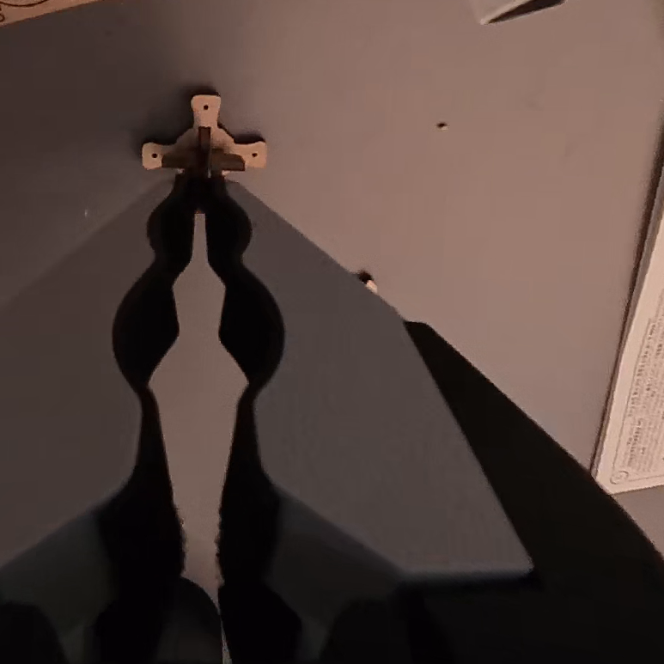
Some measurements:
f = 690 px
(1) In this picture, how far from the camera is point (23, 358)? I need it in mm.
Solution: About 84 millimeters
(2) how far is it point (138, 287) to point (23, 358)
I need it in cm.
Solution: About 2.0 centimeters
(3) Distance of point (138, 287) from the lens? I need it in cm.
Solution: About 9.7 centimeters
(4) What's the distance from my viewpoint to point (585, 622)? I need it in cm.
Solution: About 6.9 centimeters
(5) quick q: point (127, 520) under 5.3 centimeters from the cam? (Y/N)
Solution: N
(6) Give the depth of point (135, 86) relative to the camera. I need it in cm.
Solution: About 14.4 centimeters
